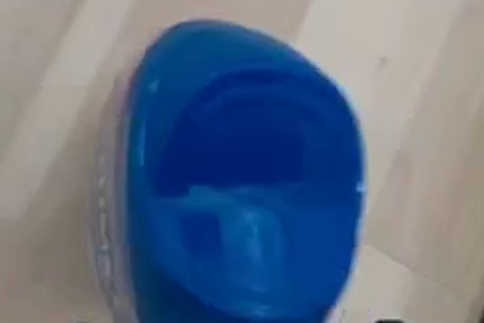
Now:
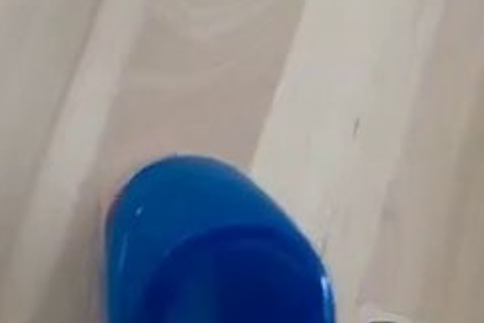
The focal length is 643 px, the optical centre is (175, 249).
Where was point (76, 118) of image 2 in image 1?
[99, 6]
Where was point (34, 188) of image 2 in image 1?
[46, 70]
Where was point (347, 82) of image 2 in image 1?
[378, 18]
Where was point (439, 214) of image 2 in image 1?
[450, 166]
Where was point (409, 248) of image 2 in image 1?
[416, 195]
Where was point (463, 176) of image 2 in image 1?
[478, 132]
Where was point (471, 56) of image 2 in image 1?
out of view
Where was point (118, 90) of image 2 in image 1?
out of view
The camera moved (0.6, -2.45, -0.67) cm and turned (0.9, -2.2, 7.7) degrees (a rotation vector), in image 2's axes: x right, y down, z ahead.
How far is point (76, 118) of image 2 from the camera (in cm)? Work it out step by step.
In image 1: (99, 6)
Lens distortion: small
With the camera's turn undone = (99, 6) rotated by (-0.9, 2.2, -7.7) degrees = (93, 29)
Disparity in y = 29 - 118 = -89 px
Pixels from centre = 29 - 249 = -220 px
Depth = (focal length * move down - pixels from centre * move ahead) / disparity = (643 * (-2.45) - (-220) * (-0.67)) / (-89) = (-1575.35 - 147.4) / (-89) = -1722.75 / (-89) = 19.4 cm
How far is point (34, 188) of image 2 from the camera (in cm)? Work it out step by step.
In image 1: (46, 70)
Lens distortion: small
With the camera's turn undone = (46, 70) rotated by (-0.9, 2.2, -7.7) degrees = (50, 99)
Disparity in y = 99 - 188 = -89 px
Pixels from centre = 99 - 249 = -150 px
Depth = (focal length * move down - pixels from centre * move ahead) / disparity = (643 * (-2.45) - (-150) * (-0.67)) / (-89) = (-1575.35 - 100.5) / (-89) = -1675.85 / (-89) = 18.8 cm
